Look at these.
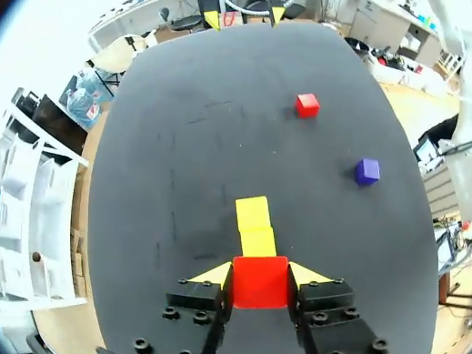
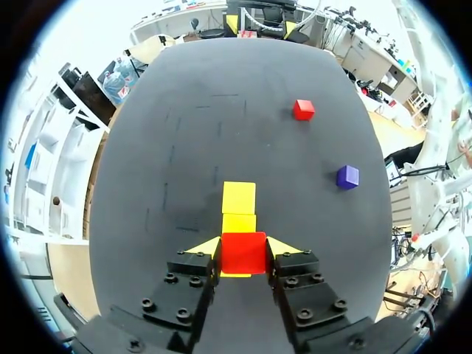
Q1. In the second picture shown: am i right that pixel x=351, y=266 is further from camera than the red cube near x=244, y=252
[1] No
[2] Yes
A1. [2] Yes

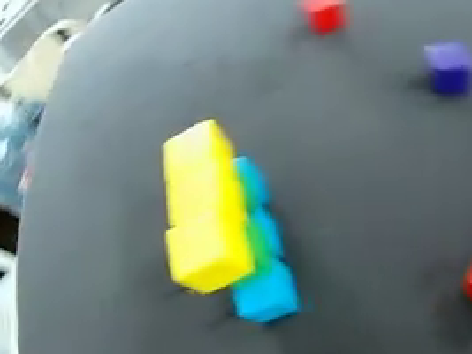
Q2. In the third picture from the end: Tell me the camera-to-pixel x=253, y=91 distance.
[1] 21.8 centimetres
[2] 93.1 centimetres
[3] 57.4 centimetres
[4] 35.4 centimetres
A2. [4] 35.4 centimetres

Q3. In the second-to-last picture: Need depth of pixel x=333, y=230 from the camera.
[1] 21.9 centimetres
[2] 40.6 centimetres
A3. [1] 21.9 centimetres

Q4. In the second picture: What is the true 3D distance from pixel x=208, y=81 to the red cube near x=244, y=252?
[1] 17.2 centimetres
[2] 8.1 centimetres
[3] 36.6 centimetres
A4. [3] 36.6 centimetres

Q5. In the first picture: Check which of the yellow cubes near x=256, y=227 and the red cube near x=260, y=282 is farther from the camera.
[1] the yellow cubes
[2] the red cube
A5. [1] the yellow cubes

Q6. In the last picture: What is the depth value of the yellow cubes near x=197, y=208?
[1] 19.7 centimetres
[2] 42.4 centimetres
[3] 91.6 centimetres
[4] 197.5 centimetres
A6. [1] 19.7 centimetres

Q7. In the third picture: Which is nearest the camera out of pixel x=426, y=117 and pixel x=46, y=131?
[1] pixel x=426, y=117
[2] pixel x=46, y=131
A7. [1] pixel x=426, y=117

